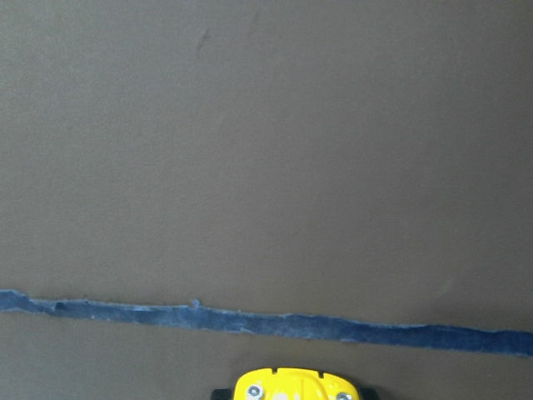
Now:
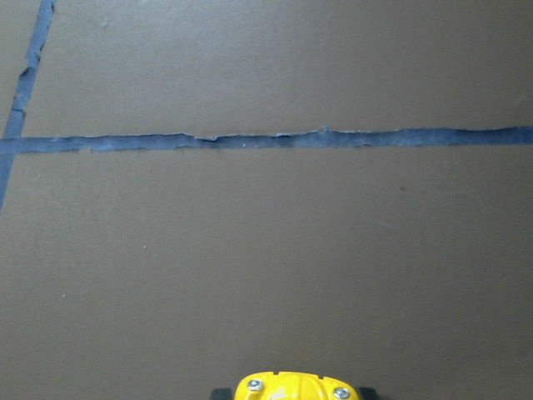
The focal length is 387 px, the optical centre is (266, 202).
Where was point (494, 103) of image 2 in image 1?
[412, 290]
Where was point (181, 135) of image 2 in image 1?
[13, 290]
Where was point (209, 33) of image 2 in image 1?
[44, 125]
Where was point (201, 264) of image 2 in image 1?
out of view
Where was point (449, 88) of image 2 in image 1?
[362, 262]
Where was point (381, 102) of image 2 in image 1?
[274, 273]
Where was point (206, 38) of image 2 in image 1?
[40, 133]
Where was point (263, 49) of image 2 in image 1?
[123, 165]
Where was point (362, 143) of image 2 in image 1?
[242, 328]
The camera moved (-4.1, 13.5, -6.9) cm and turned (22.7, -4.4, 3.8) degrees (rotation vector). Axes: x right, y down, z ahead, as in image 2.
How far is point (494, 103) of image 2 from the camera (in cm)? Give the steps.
Same point in image 1: (412, 290)
Lens distortion: small
With the camera's turn undone = (412, 290) rotated by (-22.7, 4.4, -3.8) degrees = (493, 471)
Disparity in y = 471 - 103 = 368 px
Pixels from centre = 471 - 202 = 269 px
Depth = (focal length · move down - pixels from centre · move ahead) / disparity = (387 · 13.5 - 269 · (-6.9)) / 368 = (5224.5 - (-1856.1)) / 368 = 7080.6 / 368 = 19.2 cm
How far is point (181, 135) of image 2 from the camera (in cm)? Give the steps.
Same point in image 1: (13, 290)
Lens distortion: small
With the camera's turn undone = (13, 290) rotated by (-22.7, 4.4, -3.8) degrees = (21, 488)
Disparity in y = 488 - 135 = 353 px
Pixels from centre = 488 - 202 = 286 px
Depth = (focal length · move down - pixels from centre · move ahead) / disparity = (387 · 13.5 - 286 · (-6.9)) / 353 = (5224.5 - (-1973.4)) / 353 = 7197.9 / 353 = 20.4 cm
